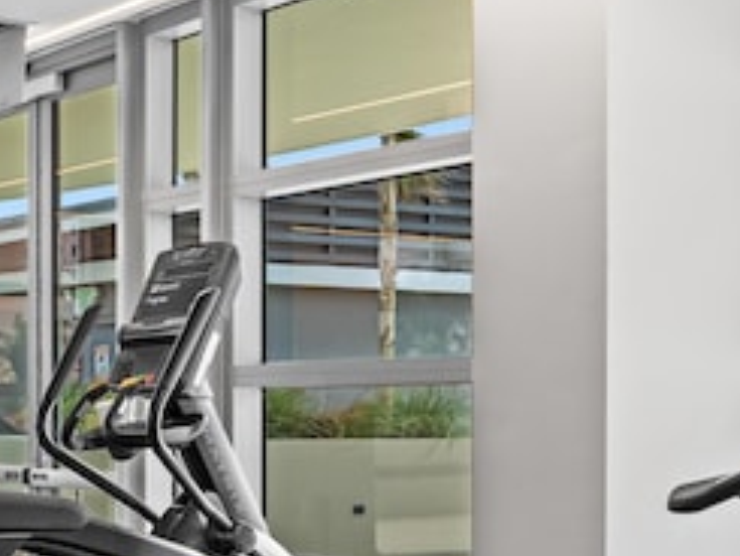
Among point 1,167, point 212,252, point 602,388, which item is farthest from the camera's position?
point 1,167

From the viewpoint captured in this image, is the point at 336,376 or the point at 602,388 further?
the point at 336,376

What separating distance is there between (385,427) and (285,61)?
1.32m

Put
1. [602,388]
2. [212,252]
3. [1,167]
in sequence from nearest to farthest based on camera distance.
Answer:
[602,388] → [212,252] → [1,167]

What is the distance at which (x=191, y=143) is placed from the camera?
6.22m

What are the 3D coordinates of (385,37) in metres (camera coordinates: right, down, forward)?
(0.04, -0.74, 5.44)

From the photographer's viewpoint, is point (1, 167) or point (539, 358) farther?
point (1, 167)

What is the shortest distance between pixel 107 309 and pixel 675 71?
2.97 metres

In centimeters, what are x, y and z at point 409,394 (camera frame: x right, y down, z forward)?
(12, 35, 526)

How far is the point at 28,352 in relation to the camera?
6.92 m

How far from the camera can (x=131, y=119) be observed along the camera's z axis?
20.7ft

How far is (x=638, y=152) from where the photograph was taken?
4.05 meters

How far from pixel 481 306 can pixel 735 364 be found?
61cm

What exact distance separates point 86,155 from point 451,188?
2120 mm

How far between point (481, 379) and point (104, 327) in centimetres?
261

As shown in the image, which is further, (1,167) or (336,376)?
(1,167)

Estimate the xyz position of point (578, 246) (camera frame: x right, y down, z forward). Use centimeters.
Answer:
(47, -7, 406)

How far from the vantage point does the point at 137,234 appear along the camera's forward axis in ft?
20.5

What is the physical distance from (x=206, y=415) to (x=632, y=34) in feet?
4.86

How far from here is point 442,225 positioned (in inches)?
205

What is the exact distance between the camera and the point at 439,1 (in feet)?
17.3

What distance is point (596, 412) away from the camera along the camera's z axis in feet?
13.1

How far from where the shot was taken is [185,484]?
4555mm
